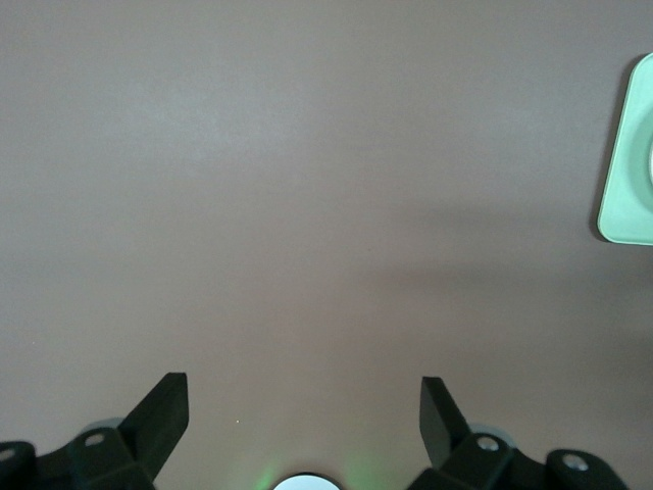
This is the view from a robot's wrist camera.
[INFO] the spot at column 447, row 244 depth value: 61.0 centimeters
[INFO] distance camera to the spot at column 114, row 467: 9.6 centimeters
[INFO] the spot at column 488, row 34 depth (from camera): 54.5 centimeters
